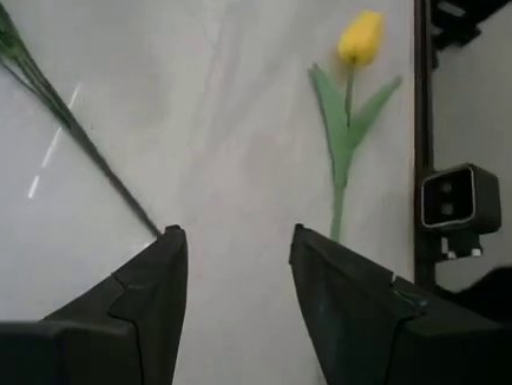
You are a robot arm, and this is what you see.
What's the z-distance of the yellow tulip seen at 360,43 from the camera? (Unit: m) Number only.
0.317
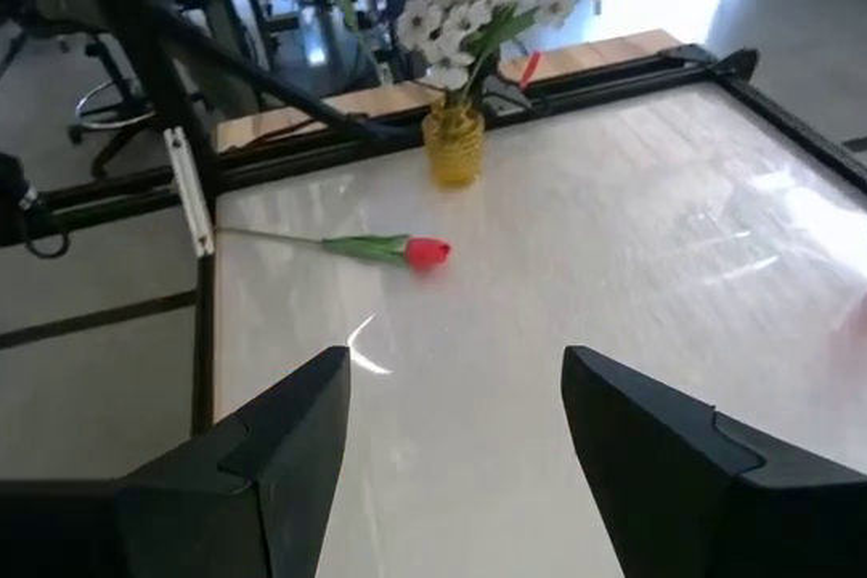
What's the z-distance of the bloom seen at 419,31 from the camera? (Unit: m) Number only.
0.485
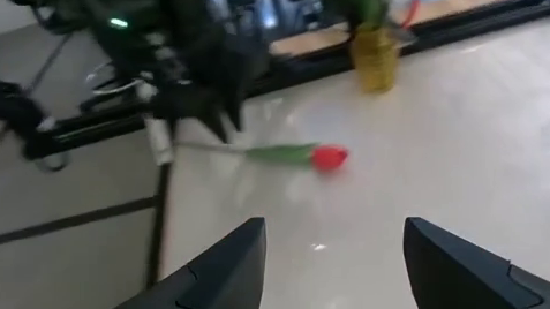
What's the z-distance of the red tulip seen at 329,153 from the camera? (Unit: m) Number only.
0.495
